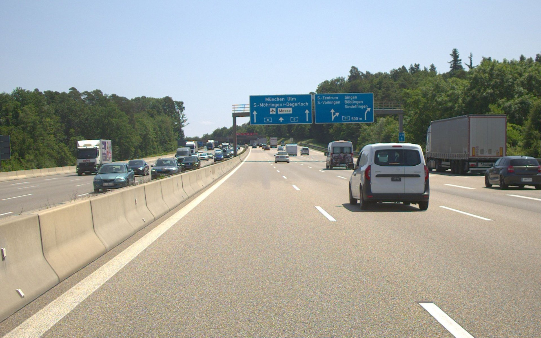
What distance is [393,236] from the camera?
17.7 meters

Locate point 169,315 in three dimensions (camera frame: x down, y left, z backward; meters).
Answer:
(1.40, 0.94, -9.08)

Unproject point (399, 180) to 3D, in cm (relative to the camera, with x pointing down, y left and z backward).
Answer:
(36, -326, -2399)

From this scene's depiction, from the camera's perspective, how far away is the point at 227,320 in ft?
28.8

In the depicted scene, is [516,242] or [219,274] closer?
[219,274]

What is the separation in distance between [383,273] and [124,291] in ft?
11.5

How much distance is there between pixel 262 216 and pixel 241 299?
13000 millimetres

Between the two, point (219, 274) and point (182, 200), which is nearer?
point (219, 274)

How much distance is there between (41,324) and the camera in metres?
8.61

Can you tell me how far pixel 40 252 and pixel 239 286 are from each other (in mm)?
2273

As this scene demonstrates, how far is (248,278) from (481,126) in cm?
5219

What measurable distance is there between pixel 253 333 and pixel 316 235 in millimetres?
9864

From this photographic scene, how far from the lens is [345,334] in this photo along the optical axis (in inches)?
321

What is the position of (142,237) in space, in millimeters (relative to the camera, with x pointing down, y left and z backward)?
(1281, 2263, -17271)

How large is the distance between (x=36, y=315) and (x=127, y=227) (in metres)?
7.82

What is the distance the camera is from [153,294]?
10.4 metres

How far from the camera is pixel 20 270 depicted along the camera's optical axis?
9728 millimetres

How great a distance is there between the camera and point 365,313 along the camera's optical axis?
925 centimetres

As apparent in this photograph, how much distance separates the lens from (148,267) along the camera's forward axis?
42.4 feet

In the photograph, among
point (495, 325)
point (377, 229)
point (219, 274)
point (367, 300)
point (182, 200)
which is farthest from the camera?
point (182, 200)

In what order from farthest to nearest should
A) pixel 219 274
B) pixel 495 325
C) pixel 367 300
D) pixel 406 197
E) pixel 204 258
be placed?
pixel 406 197, pixel 204 258, pixel 219 274, pixel 367 300, pixel 495 325

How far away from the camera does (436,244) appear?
1627 centimetres

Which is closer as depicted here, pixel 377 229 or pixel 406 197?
pixel 377 229
